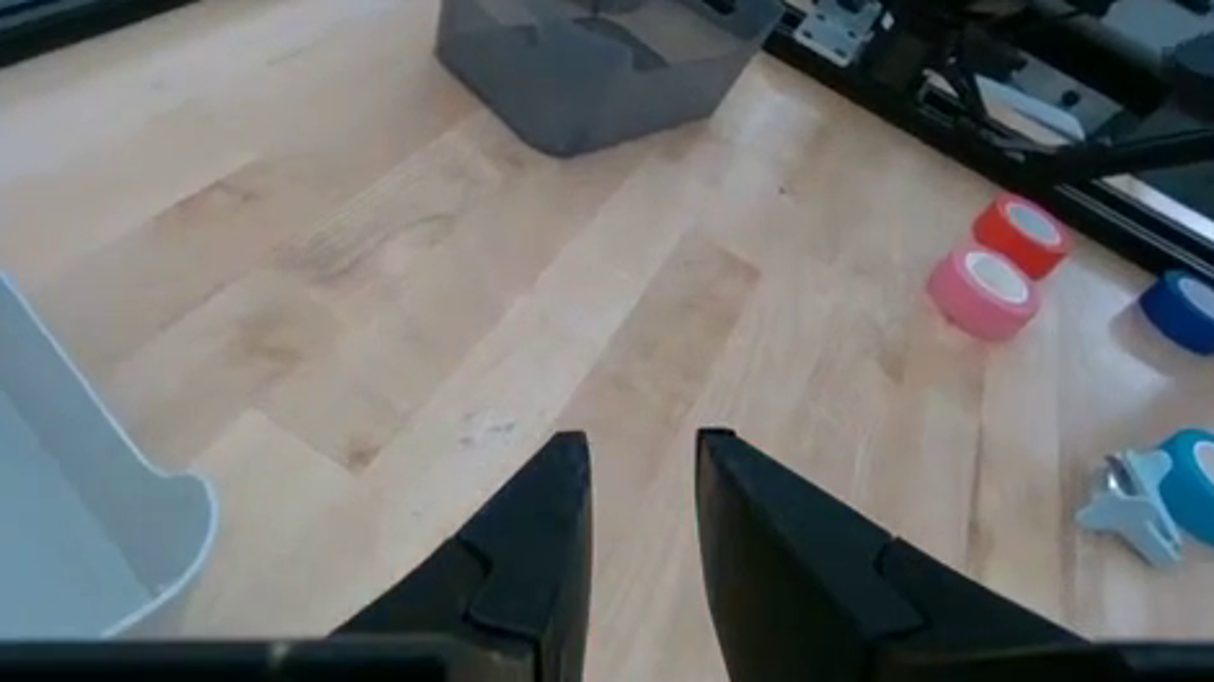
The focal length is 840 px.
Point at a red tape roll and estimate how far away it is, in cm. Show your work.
Pixel: (1016, 228)
Edges: (985, 209), (1060, 259)
Apparent span = √((1060 - 985)² + (259 - 209)²) = 90 px
Actual span ≈ 5.8 cm
Depth = focal length × actual span / apparent span = 840 × 5.8 / 90 = 54.1 cm
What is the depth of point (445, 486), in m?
0.310
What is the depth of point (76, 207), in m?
0.340
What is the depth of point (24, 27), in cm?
37.9
